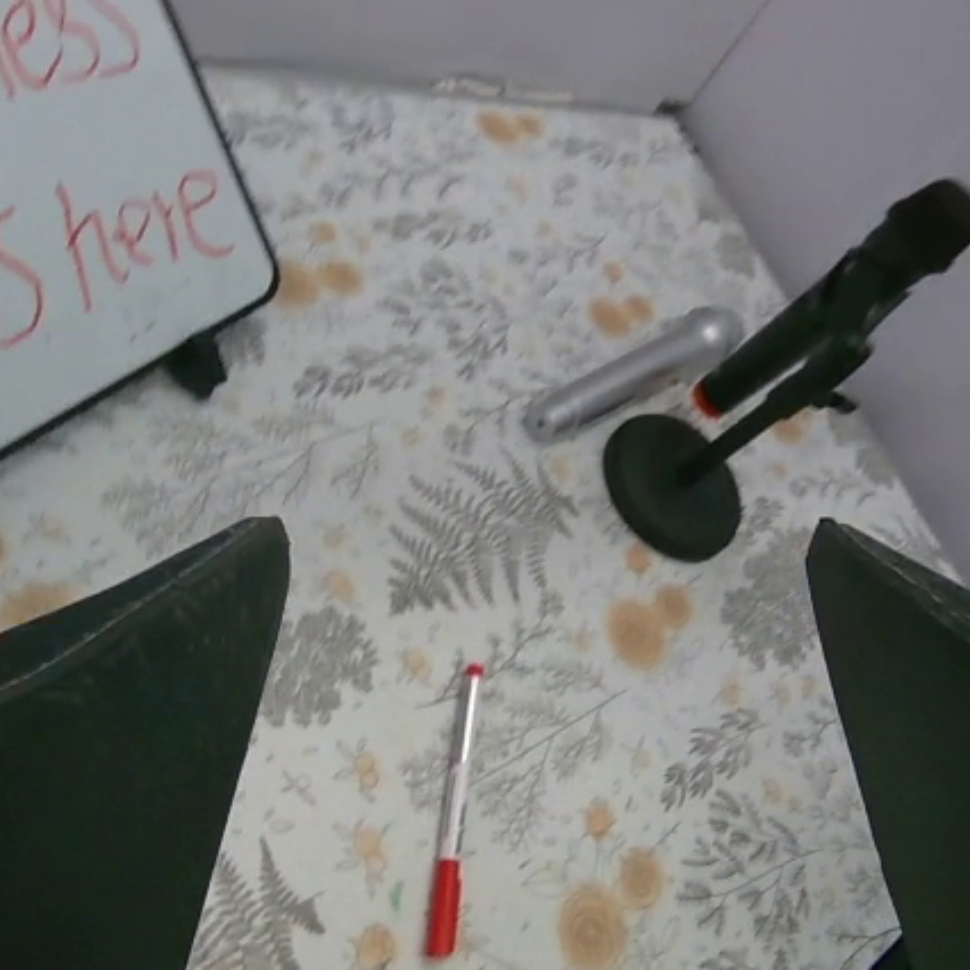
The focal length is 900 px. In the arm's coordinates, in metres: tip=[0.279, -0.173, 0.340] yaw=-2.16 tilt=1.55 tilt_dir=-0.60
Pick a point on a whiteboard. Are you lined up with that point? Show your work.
Whiteboard: at (51, 219)
Where the gripper would land if lowered vertically: (145, 886)
Error right in the image ≈ -0.133 m
Error up in the image ≈ 0.254 m
Image right, in the arm's axes = (cos(yaw), sin(yaw)) = (cos(-2.16), sin(-2.16)) = (-0.556, -0.831)
Image up, in the arm's axes = (-sin(yaw), cos(yaw)) = (0.831, -0.556)
Move = error right * image right + error up * image up = -0.133 * (-0.556, -0.831) + 0.254 * (0.831, -0.556) = (0.285, -0.031) m
Goal = tip + move = (0.279, -0.173) + (0.285, -0.031) = (0.564, -0.204) m
Distance to move = sqrt(0.285^2 + (-0.031)^2) = 0.287 m
Lined up (within 0.02 m)? 0.287 >= 0.02, so no
